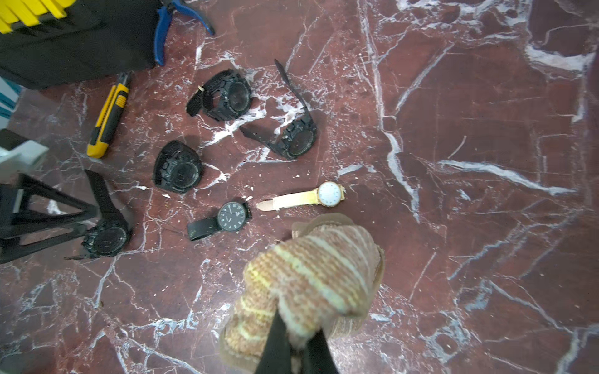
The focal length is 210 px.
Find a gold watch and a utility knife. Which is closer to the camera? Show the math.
Gold watch: pixel (328, 193), depth ~ 27.1 cm
Utility knife: pixel (109, 119), depth ~ 37.9 cm
Depths: 27.1 < 37.9
Closer: gold watch
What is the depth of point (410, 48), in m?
0.297
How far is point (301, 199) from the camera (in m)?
0.274
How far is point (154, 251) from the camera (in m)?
0.324
